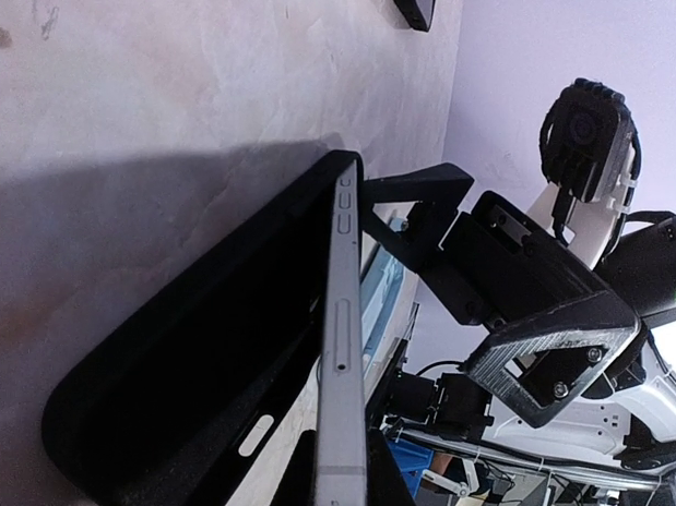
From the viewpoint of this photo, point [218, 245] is 10 cm away.
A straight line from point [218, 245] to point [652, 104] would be 69 cm long.
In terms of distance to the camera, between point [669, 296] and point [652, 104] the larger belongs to point [652, 104].
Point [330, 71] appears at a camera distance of 13 cm.
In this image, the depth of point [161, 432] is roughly 7 cm.
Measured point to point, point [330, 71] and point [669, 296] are 23 cm apart.
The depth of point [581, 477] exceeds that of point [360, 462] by 55 cm.
